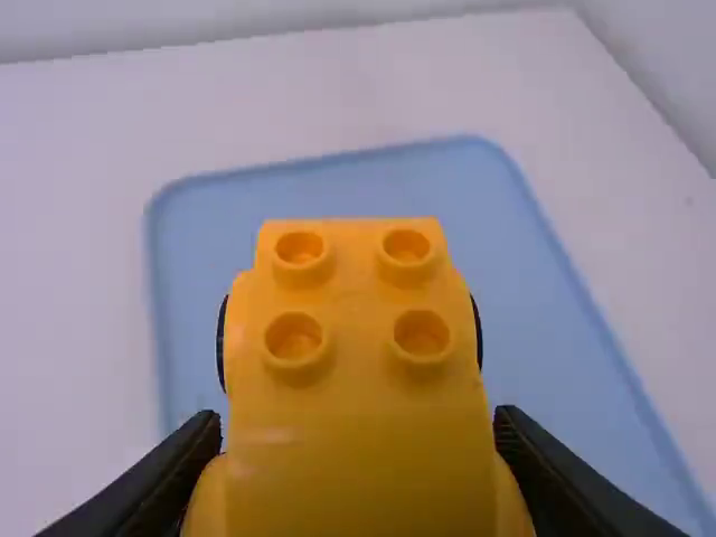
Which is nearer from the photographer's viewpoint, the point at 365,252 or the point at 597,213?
the point at 365,252

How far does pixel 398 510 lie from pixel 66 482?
23.8 cm

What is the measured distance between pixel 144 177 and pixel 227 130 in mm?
72

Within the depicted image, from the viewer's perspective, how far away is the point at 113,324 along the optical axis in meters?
0.261

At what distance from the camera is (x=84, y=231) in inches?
11.37

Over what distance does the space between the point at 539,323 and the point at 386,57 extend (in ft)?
0.901

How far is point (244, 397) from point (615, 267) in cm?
32.3

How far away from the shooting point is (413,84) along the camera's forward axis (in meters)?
0.387

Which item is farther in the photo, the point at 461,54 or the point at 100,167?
the point at 461,54

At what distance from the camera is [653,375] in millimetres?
278

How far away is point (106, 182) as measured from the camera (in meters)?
0.308

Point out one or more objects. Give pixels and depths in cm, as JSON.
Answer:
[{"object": "blue tray", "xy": [337, 185], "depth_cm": 32.1}, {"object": "yellow car", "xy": [358, 382], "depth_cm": 6.3}]

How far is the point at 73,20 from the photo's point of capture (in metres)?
0.355

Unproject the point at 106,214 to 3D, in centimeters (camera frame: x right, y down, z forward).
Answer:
(-17.2, -4.0, 29.6)

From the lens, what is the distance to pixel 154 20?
0.374m

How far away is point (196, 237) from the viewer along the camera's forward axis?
0.289 metres

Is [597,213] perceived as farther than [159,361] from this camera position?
Yes

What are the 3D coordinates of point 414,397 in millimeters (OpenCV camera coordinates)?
(8, 17, 62)
